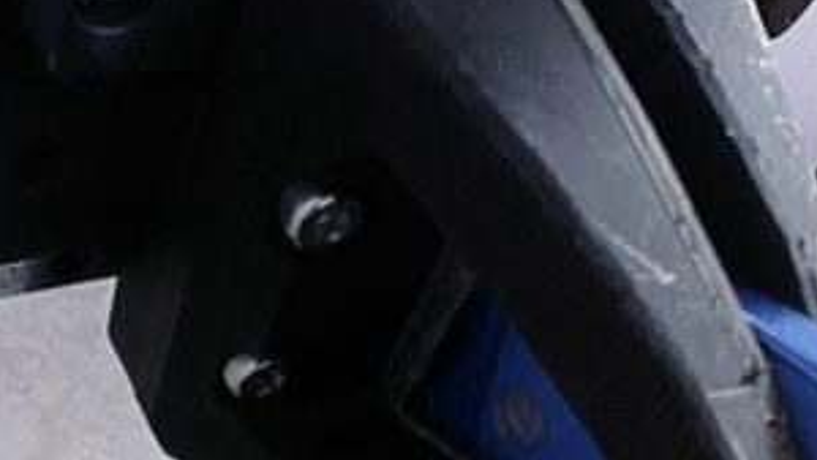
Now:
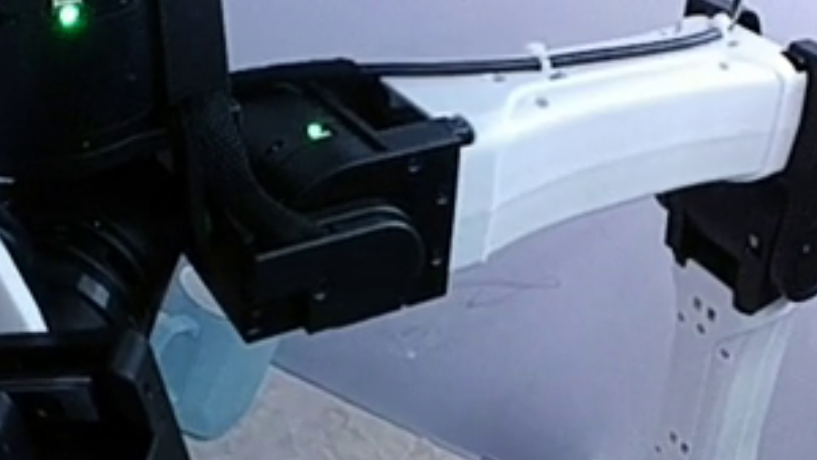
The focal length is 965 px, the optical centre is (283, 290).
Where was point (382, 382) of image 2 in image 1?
hidden
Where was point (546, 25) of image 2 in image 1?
out of view
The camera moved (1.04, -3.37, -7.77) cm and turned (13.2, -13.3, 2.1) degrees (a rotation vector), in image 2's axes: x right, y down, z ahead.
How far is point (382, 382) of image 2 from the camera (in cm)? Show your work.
Match in image 1: hidden, so can't triangulate
Estimated depth ~ 89.4 cm
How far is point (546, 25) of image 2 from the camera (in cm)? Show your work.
Match in image 1: out of view, so can't triangulate
Estimated depth ~ 73.6 cm
